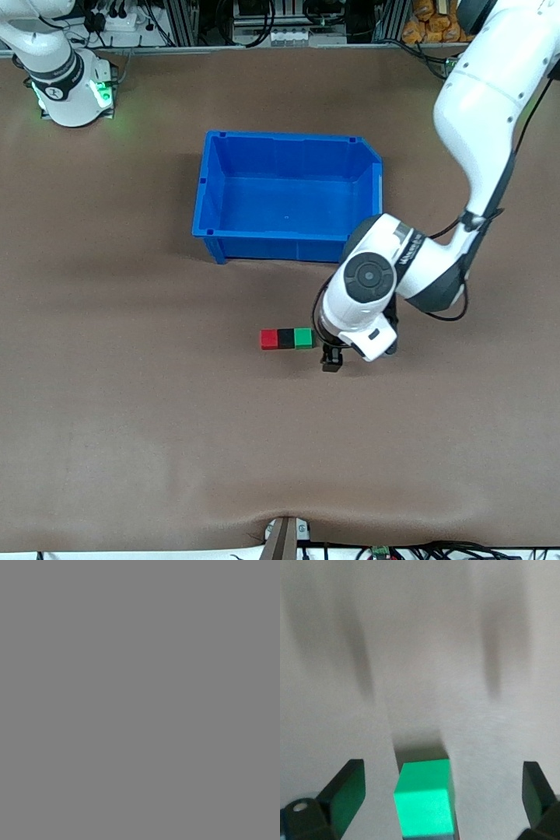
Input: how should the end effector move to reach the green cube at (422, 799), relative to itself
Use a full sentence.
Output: Reaching the green cube at (422, 799) means the fingers travel 0.6 inches to the left, 0.8 inches down and 0.7 inches forward.
